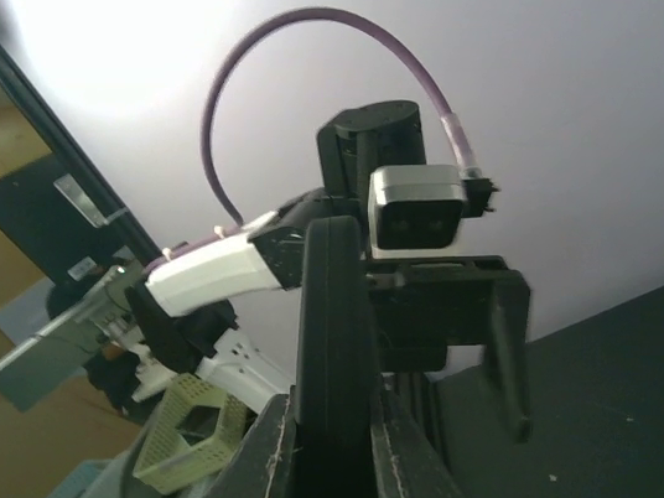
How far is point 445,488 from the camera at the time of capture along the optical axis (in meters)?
0.060

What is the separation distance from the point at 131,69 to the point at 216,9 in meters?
0.165

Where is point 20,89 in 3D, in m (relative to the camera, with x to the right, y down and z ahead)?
(-0.495, -0.253, 0.748)

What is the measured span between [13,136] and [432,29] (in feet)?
12.729

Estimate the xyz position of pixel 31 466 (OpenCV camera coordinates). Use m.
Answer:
(-1.715, 1.241, 2.692)

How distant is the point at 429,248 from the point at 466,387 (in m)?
0.577

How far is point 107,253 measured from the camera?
3.001ft

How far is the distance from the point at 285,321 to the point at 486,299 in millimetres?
656

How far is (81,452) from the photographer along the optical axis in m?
2.829

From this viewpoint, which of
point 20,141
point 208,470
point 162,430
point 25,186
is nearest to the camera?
point 25,186

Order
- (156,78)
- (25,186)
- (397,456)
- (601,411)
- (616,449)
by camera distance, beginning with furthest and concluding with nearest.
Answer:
(25,186) → (156,78) → (601,411) → (616,449) → (397,456)

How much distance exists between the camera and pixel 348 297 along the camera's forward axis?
10.2cm

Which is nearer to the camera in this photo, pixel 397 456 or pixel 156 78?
pixel 397 456

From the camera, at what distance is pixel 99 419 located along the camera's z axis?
3026 millimetres

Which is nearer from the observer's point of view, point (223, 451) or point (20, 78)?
point (20, 78)

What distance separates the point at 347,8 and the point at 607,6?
339 mm

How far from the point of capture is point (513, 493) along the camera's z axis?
57.1 centimetres

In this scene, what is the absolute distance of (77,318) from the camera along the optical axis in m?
0.940

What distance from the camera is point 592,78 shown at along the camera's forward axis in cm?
66.8

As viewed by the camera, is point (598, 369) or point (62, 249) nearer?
point (598, 369)

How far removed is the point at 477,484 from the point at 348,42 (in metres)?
0.610

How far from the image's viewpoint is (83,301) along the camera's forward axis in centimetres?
95.0

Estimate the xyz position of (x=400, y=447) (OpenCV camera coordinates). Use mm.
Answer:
(10, 29, 72)
